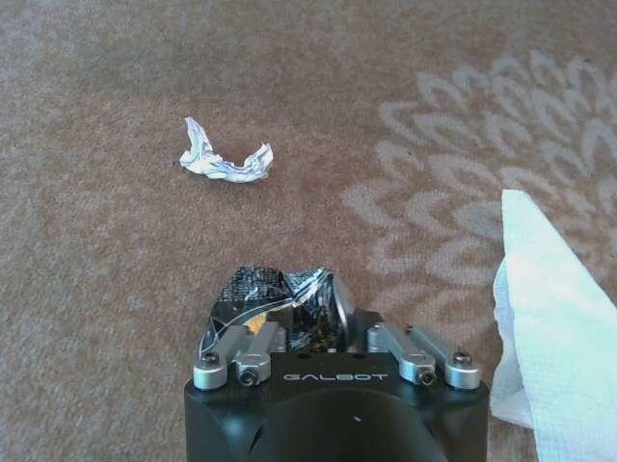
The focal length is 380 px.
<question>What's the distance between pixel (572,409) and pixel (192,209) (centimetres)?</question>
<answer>27.6 cm</answer>
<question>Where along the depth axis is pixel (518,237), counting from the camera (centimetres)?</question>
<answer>27.6 cm</answer>
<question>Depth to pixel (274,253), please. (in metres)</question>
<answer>0.270 m</answer>
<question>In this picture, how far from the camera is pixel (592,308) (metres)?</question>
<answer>0.252 m</answer>
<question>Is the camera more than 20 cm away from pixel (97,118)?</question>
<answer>yes</answer>
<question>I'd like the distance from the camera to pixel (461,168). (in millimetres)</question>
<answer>320 mm</answer>
